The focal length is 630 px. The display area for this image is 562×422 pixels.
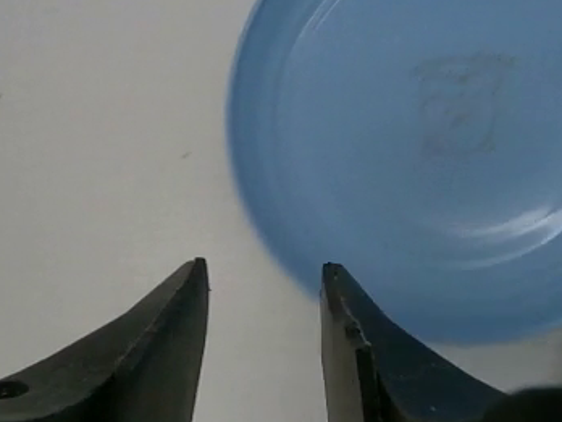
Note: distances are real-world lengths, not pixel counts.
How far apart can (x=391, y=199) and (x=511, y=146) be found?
53 mm

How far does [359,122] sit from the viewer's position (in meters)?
0.283

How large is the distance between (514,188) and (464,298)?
4.8 cm

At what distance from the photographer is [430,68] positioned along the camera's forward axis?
0.271 metres

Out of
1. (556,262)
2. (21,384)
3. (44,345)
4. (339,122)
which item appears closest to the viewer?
(21,384)

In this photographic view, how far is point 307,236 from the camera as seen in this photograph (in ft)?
0.924

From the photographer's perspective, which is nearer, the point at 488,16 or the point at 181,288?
the point at 181,288

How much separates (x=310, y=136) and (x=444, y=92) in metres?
0.063

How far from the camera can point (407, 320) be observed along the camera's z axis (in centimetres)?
25.5

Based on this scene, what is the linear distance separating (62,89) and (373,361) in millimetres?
332

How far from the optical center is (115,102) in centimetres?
35.5

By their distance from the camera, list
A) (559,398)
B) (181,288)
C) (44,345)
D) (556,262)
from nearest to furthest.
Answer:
(559,398)
(181,288)
(556,262)
(44,345)

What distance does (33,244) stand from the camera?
14.57 inches

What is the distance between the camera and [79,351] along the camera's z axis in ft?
0.307

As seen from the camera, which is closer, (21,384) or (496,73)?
(21,384)

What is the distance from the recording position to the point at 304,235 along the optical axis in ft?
0.926

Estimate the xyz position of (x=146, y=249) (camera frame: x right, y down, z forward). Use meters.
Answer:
(-0.071, 0.020, 0.333)

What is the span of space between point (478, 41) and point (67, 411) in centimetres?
24.3

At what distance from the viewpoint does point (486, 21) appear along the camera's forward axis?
10.35 inches

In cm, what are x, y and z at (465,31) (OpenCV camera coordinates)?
(7.9, -7.6, 26.6)

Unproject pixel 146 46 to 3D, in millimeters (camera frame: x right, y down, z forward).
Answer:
(-74, -91, 350)

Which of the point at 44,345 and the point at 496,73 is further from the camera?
the point at 44,345

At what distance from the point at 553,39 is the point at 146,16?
0.214 metres
